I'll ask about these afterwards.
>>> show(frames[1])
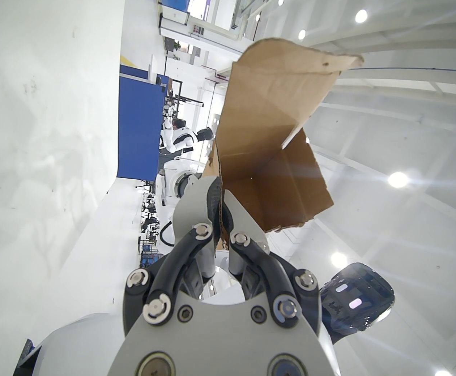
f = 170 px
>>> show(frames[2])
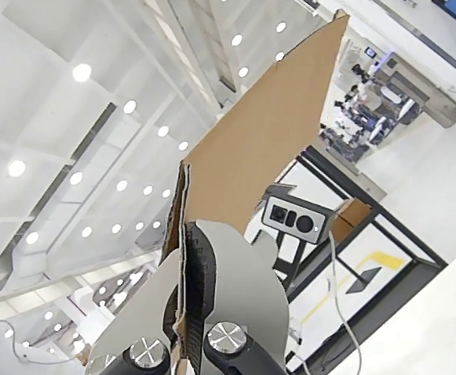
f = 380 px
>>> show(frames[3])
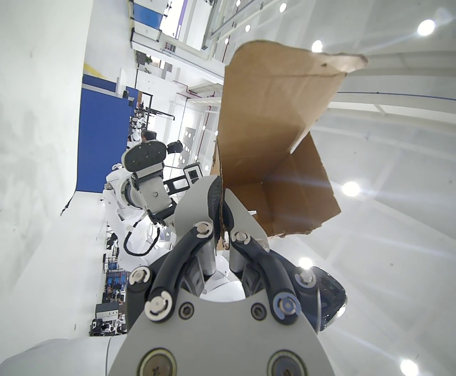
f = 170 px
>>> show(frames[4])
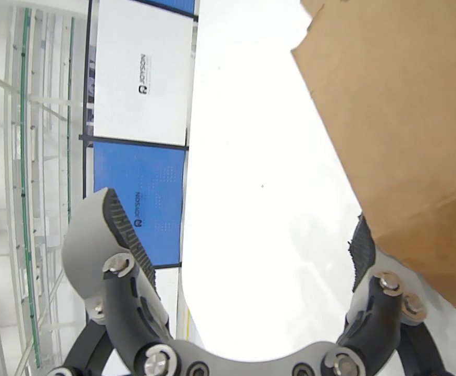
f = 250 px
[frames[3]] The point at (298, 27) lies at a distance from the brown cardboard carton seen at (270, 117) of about 6.48 meters.
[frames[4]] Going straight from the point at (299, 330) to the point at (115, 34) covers 2.91 meters.
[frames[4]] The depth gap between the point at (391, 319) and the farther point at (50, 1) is 2.31 meters.
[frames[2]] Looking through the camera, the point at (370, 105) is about 4.30 meters away.
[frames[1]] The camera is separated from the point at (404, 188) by 3.76 meters.
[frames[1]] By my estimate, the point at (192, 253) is 0.08 meters from the camera.
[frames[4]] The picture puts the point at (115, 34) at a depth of 2.39 meters.
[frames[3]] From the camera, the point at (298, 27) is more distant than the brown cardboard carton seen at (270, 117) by 4.22 meters.
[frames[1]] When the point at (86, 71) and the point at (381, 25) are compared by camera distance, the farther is the point at (381, 25).
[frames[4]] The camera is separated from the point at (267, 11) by 0.22 meters.
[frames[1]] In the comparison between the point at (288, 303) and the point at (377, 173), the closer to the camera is the point at (288, 303).
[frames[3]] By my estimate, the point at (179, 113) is 7.66 meters from the camera.
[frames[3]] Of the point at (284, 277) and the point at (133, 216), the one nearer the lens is the point at (284, 277).
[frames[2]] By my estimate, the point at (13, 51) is 3.33 meters from the camera.
